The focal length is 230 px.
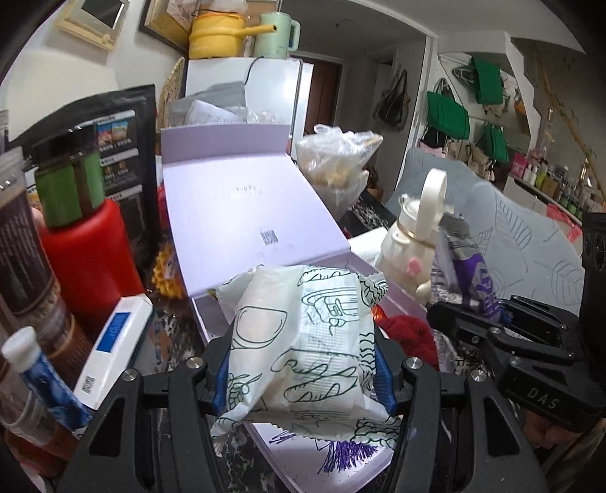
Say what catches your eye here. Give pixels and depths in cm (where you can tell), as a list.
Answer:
- small white-and-blue box (114, 353): 12.1 cm
- open lavender box (261, 212): 29.8 cm
- red bottle (89, 266)

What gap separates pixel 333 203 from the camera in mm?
457

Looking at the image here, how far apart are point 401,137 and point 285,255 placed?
205.9 cm

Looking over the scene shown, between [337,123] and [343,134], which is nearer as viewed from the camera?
[343,134]

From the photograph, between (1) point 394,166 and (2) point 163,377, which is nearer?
(2) point 163,377

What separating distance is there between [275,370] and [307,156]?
39.3 centimetres

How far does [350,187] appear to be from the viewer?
0.467m

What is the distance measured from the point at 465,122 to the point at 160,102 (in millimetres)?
2056

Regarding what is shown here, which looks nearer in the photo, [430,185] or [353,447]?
[353,447]

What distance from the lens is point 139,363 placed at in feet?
0.473

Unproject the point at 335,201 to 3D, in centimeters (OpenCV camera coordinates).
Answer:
(6.8, -11.0, 45.3)

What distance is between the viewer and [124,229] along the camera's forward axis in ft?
0.604

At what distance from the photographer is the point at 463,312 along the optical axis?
110 millimetres

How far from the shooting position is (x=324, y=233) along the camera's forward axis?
0.318 metres

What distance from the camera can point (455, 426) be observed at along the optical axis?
53 mm

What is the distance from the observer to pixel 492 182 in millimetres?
1748

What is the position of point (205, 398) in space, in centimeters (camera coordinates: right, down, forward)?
(-3.2, 4.7, 6.2)

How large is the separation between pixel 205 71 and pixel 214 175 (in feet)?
2.359
